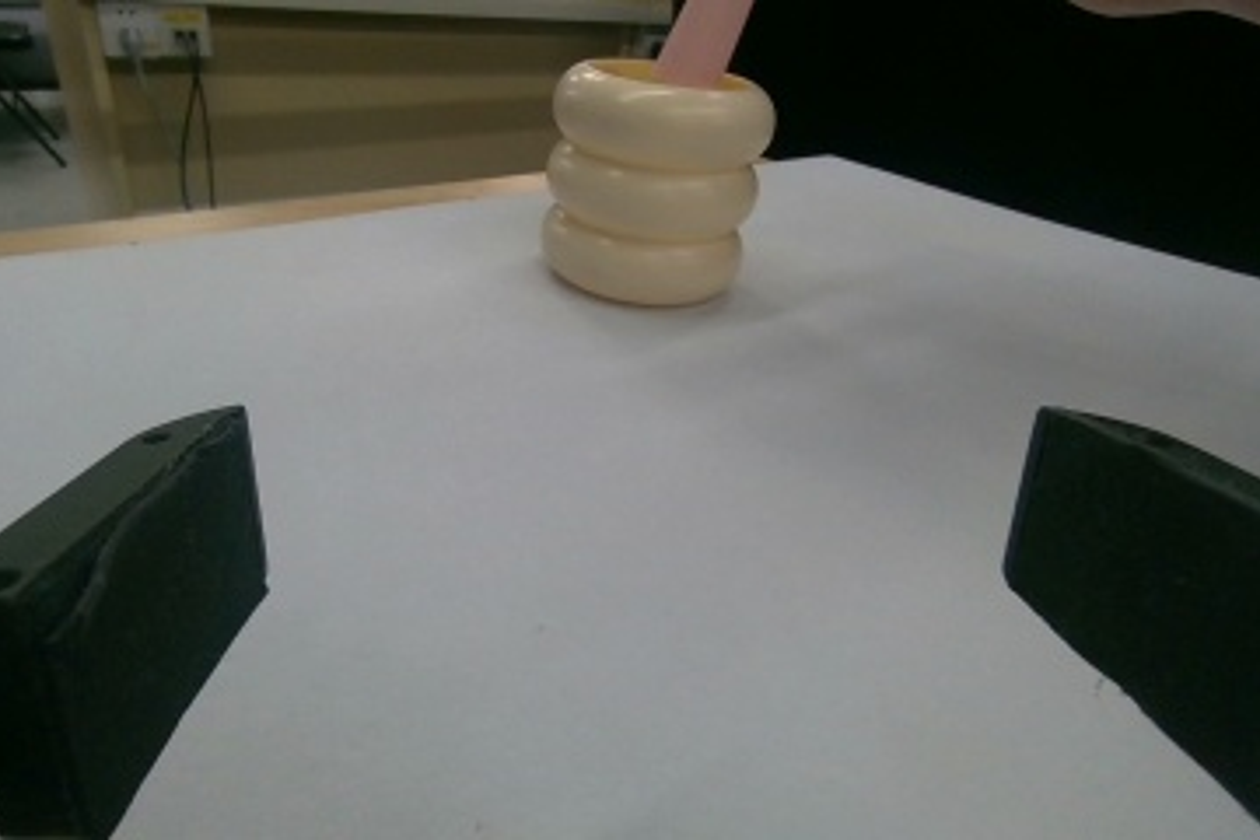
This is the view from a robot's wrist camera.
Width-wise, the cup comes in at 97 millimeters.
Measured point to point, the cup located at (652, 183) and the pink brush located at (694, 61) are 71 millimeters apart.
